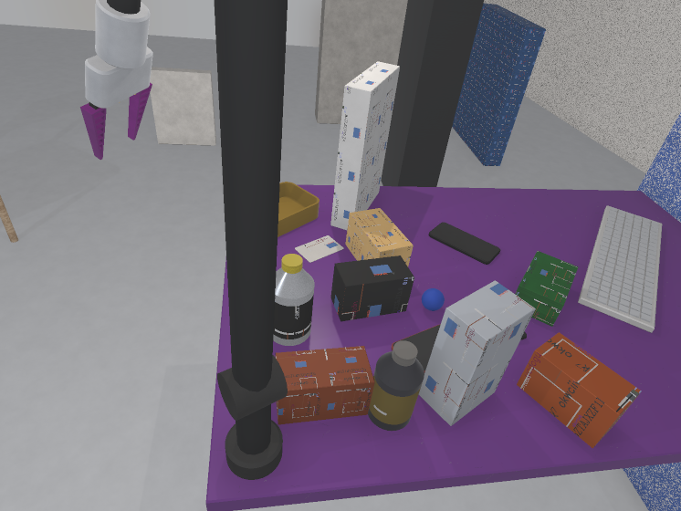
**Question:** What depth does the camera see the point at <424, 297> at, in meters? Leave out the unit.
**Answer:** 0.803

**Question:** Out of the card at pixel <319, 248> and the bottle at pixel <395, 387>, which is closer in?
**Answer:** bottle

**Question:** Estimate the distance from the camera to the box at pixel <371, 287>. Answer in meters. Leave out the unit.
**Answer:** 0.748

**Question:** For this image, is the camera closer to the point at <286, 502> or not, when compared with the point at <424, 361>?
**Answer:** Yes

